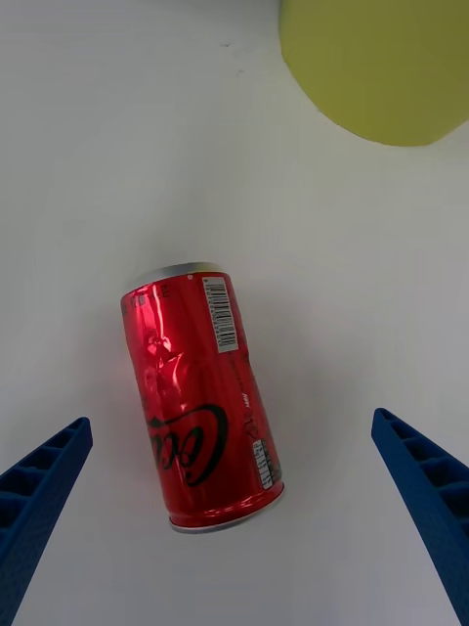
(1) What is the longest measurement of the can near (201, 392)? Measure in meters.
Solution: I'd guess 0.102 m.
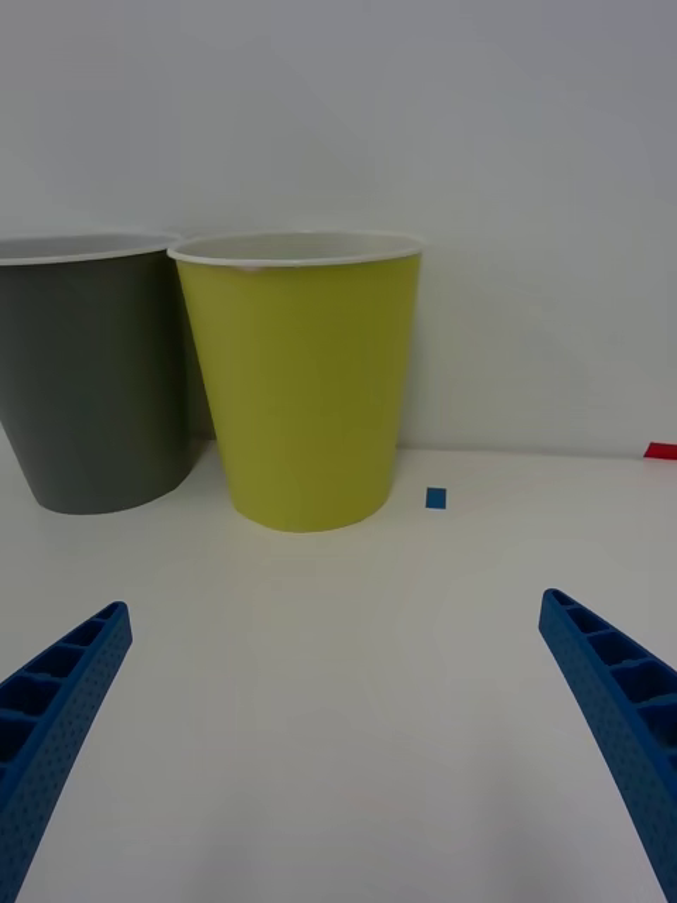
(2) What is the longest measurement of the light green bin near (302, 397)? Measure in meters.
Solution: I'd guess 0.286 m.
